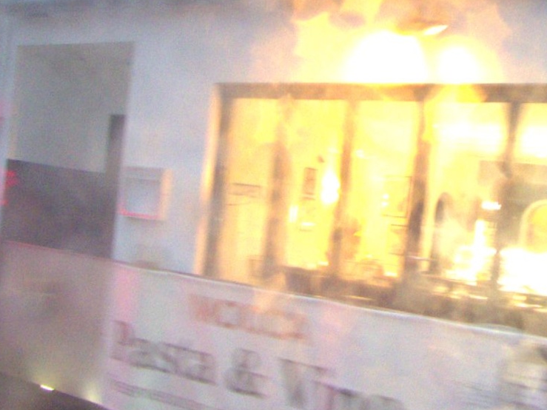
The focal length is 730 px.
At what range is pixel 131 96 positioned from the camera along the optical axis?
30.3 feet

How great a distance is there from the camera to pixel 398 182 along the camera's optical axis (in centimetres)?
1325

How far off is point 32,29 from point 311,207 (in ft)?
12.5

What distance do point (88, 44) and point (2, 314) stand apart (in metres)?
3.82

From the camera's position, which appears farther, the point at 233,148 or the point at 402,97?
the point at 233,148

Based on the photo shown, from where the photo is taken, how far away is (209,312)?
3.79 meters

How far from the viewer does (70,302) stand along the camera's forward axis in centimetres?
448

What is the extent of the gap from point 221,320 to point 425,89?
2861mm

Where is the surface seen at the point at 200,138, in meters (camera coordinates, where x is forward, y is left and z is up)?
(7.04, 0.65, 0.59)

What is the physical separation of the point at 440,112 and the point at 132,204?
11.0 ft

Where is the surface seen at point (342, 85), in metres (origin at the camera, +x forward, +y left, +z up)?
(6.18, -0.59, 0.96)

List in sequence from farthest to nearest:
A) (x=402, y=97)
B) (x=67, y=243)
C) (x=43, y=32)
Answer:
(x=67, y=243) > (x=43, y=32) > (x=402, y=97)

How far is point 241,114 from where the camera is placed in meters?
7.19

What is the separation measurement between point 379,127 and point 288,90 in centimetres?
461

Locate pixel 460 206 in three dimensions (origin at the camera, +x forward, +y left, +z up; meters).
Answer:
(13.61, -3.55, -0.03)

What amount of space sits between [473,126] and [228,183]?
14.8ft

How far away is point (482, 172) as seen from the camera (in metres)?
13.5

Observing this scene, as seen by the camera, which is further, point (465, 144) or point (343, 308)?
point (465, 144)

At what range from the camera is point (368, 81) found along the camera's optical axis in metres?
5.98

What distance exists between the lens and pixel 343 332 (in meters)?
3.26

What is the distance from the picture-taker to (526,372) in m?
2.71

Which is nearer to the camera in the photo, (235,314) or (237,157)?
(235,314)

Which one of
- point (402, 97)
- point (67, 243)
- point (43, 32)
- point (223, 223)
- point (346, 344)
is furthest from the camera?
point (67, 243)
